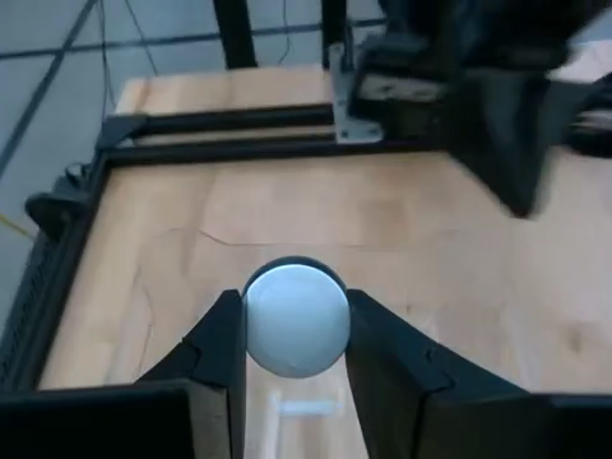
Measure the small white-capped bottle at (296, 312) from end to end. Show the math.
Physical span ≈ 2.9 cm
Opposite edges: (292, 256), (301, 378)
Span in pixels = √((301 − 292)² + (378 − 256)²) = 122 px
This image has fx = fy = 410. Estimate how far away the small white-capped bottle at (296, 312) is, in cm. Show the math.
Distance = focal length × physical span ÷ span in pixels = 410 × 2.9 ÷ 122 = 9.7 cm
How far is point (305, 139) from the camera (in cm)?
48.4
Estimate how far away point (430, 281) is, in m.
0.380
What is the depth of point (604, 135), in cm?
25.5
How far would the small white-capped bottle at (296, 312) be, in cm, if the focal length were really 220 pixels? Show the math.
Distance = focal length × physical span ÷ span in pixels = 220 × 2.9 ÷ 122 = 5.2 cm
